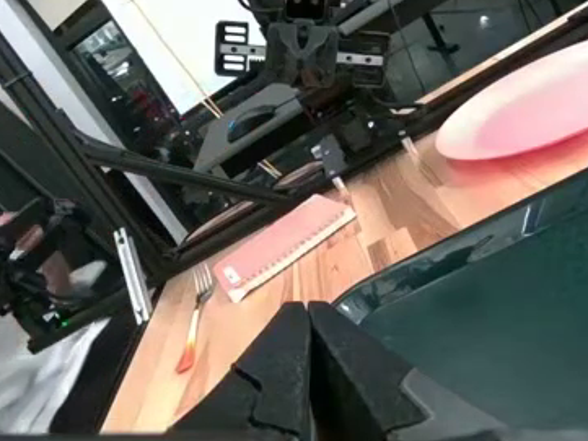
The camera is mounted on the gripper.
Quick one: depth of pixel [280, 218] (centimetres)? Return JSON. Answer: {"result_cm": 75.3}
Quick one: depth of pixel [111, 104] (centimetres)? Return JSON. Answer: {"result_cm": 334.5}
Quick one: depth of pixel [492, 290] (centimetres)? Return JSON. Answer: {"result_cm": 39.0}
Quick one: depth of pixel [201, 264] (centimetres)? Return JSON. Answer: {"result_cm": 80.7}
